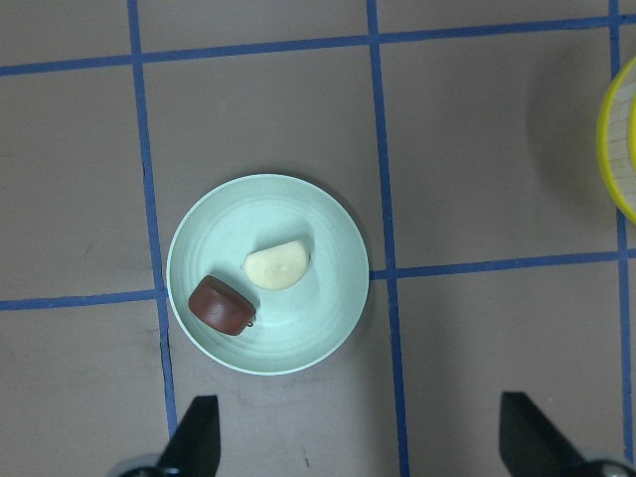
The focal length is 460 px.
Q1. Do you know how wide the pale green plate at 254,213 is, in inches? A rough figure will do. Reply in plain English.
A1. I'd estimate 8 in.

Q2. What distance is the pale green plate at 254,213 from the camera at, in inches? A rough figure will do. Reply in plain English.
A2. Somewhere near 19 in.

